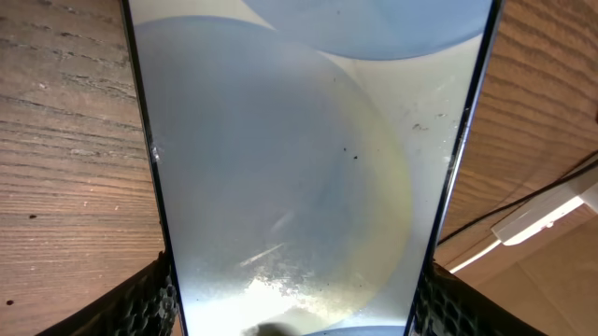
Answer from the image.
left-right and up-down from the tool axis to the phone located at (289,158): Left 0.1 centimeters and up 4.1 centimeters
